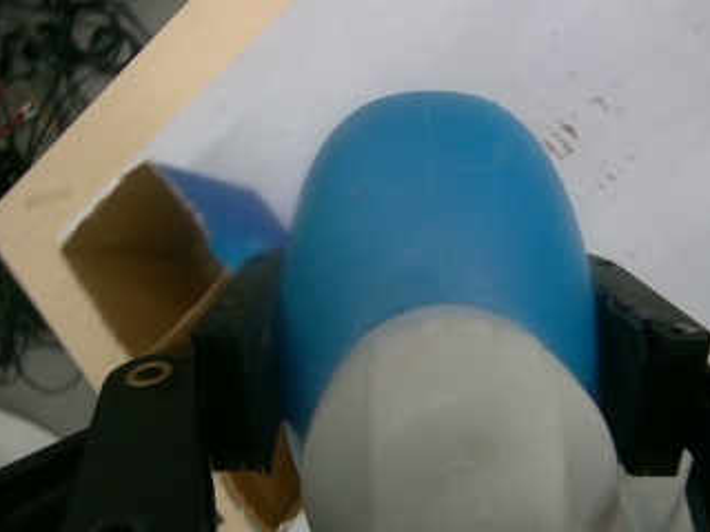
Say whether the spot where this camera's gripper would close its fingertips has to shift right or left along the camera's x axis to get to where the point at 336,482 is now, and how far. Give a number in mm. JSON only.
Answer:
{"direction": "left", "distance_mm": 17}

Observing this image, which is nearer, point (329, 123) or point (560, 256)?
point (560, 256)

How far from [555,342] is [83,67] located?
157.9 centimetres

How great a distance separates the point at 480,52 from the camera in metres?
0.426

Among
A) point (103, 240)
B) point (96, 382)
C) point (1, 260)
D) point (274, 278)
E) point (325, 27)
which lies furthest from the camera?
point (1, 260)

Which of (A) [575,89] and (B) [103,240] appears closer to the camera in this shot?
(B) [103,240]

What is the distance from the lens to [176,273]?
458 millimetres

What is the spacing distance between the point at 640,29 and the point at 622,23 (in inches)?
0.61

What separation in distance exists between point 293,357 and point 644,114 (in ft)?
1.410

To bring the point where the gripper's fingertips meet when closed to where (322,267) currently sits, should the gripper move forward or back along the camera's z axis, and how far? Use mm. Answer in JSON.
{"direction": "back", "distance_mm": 33}

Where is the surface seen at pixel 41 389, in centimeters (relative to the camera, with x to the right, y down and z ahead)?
(-91.1, 35.8, 143.4)

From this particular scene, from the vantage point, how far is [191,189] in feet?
1.153

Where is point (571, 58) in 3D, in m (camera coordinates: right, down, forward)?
(0.188, -0.180, 0.407)

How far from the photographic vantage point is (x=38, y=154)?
1376mm

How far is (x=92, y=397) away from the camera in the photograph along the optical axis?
1391mm

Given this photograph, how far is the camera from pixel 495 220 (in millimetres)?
77

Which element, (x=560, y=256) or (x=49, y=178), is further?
(x=49, y=178)

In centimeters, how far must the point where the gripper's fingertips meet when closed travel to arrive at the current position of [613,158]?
37.1

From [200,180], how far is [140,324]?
12.0 cm

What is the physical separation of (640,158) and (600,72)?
0.269 feet

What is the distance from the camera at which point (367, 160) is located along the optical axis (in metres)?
0.085

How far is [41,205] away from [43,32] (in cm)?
107.9

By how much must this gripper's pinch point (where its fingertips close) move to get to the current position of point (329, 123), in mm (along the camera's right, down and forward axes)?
(-39, -144, 350)

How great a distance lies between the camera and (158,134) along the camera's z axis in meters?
0.529

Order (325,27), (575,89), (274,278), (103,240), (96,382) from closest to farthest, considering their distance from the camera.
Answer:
(274,278) < (103,240) < (575,89) < (325,27) < (96,382)

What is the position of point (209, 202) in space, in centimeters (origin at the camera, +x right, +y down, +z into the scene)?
(-10.7, -4.7, 36.2)

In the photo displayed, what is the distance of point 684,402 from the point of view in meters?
0.070
